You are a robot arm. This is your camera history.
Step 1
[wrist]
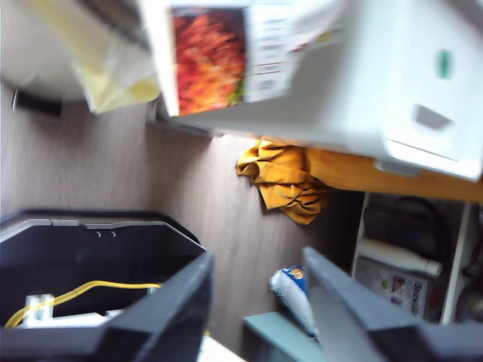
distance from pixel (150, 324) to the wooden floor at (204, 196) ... 93.3 cm
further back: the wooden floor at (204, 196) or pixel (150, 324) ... the wooden floor at (204, 196)
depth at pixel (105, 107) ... 24.6 cm
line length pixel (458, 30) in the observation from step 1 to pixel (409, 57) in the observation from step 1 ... 12.0 cm
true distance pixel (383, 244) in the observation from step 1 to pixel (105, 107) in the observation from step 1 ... 115.9 cm
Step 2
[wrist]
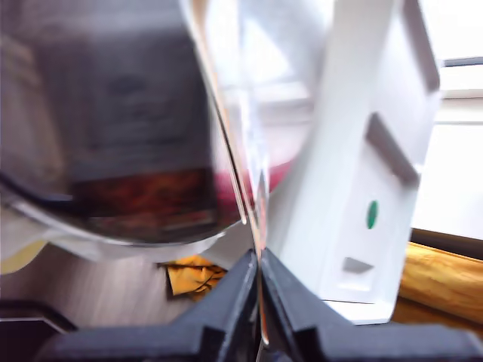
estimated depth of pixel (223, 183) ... 20.7 cm
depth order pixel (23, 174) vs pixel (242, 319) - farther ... pixel (23, 174)
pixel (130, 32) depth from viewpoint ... 15.1 cm
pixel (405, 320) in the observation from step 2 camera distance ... 70.8 cm
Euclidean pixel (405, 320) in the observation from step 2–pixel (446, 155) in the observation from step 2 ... 38.7 cm
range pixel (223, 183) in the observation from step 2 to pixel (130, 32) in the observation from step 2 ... 9.4 cm
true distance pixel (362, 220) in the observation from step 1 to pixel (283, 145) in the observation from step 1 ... 43.9 cm
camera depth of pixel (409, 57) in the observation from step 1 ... 35.2 cm
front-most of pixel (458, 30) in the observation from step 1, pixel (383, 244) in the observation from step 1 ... pixel (458, 30) in the observation from step 1
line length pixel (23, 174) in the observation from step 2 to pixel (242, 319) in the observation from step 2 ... 9.9 cm
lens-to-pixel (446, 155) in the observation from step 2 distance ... 79.6 cm
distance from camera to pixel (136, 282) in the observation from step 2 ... 96.2 cm
